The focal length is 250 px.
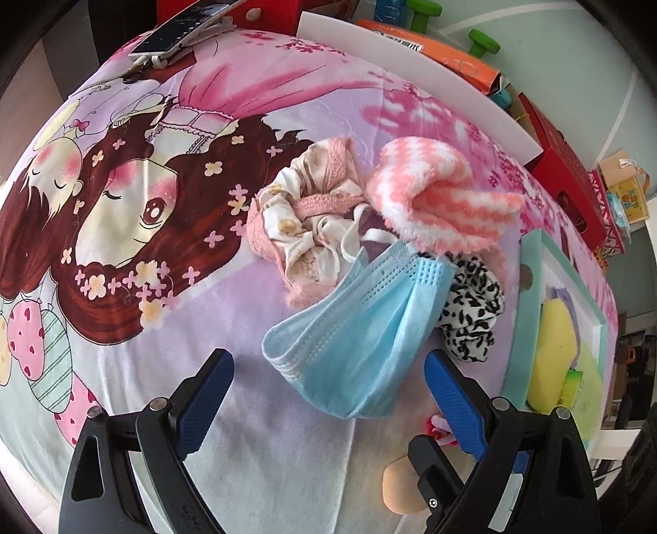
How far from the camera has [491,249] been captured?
0.429 ft

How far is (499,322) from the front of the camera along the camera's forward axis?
175 millimetres

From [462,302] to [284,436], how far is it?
12.2 cm

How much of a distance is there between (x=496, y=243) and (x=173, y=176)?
0.21 metres

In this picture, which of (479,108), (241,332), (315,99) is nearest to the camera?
(241,332)

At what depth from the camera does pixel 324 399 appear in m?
0.11

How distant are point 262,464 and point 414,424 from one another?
3.78 inches

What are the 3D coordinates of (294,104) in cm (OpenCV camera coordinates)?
(-2.8, -14.9, 17.1)

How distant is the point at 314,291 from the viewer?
0.388 ft

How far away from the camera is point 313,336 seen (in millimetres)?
102

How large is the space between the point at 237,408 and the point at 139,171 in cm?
16.5

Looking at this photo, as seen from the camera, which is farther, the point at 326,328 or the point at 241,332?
the point at 241,332

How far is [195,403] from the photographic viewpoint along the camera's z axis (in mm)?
73

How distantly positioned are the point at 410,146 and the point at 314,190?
0.06 metres

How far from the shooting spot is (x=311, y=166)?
0.423 feet

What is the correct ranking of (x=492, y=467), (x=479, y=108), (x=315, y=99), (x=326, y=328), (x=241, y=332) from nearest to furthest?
(x=492, y=467), (x=326, y=328), (x=241, y=332), (x=315, y=99), (x=479, y=108)

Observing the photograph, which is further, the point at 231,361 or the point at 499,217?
the point at 499,217

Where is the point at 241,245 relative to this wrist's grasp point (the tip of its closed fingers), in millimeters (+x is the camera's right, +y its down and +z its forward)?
(-48, -56, 5)

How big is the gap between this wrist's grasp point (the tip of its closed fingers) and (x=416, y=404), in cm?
7.2

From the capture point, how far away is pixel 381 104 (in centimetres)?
19.7

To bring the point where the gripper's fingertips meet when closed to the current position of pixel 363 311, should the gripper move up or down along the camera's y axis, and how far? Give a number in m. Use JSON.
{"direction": "up", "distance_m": 0.022}

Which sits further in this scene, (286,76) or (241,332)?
(286,76)

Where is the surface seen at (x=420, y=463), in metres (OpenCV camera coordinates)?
(0.047, 0.092, 0.097)

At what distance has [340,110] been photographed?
181 mm

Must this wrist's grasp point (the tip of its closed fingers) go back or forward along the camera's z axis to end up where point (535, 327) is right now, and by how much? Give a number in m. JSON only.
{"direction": "forward", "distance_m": 0.022}

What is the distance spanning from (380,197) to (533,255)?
0.19 meters

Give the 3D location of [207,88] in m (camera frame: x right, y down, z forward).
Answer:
(-0.107, -0.173, 0.155)
